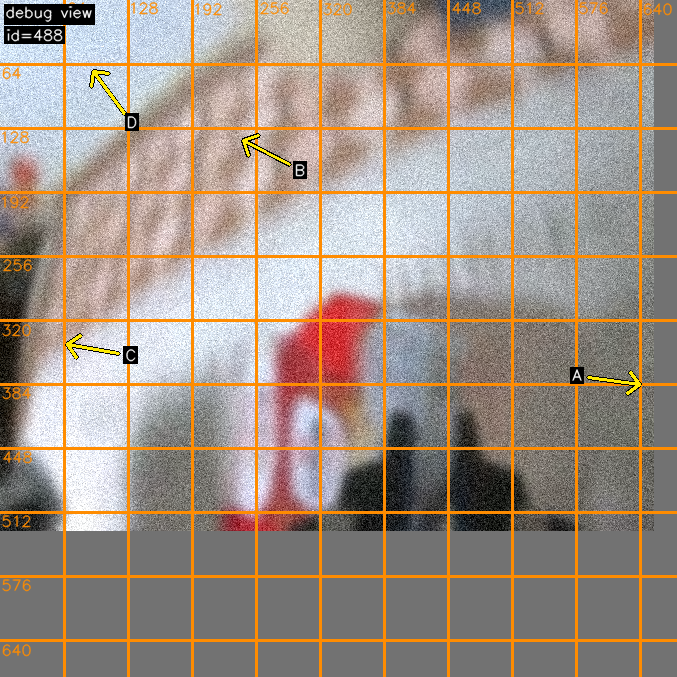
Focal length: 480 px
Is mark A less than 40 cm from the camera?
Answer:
Yes.
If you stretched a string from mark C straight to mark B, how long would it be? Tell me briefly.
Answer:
About 31.6 cm, straight-line.
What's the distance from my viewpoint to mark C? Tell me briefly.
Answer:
Maybe 52.3 cm.
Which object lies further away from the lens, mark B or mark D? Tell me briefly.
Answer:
It's mark D.
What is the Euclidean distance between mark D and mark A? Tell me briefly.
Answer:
Just about 69.6 cm.
